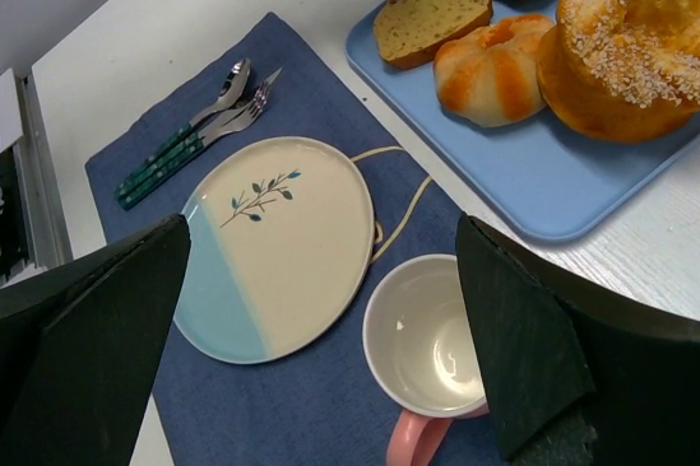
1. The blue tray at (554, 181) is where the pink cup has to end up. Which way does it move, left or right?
Right.
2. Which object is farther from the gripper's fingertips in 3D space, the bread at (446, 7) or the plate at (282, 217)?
The bread.
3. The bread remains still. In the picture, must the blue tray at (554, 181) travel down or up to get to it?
Up.
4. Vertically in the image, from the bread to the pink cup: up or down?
Down.
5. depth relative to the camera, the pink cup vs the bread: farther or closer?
Closer.
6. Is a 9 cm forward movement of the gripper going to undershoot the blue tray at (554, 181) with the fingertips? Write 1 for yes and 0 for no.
1
